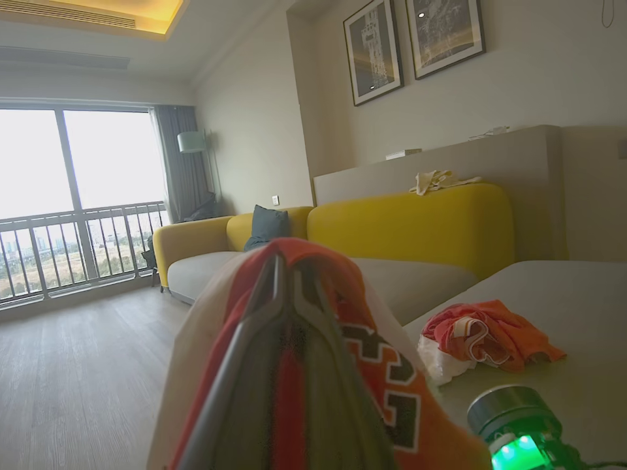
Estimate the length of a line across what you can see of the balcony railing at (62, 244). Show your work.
True span ≈ 76.2 cm
Opposite edges: (58, 213), (69, 289)
Span in pixels = √((69 - 58)² + (289 - 213)²) = 77 px
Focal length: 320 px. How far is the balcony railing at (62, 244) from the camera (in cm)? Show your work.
Depth = focal length · true span / span in pixels = 320 · 76.2 / 77 = 316.7 cm
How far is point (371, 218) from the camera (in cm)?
168.2
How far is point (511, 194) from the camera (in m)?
1.400
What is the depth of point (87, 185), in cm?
327.1
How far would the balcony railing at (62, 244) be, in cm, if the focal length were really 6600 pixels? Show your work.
Depth = focal length · true span / span in pixels = 6600 · 76.2 / 77 = 6531.4 cm
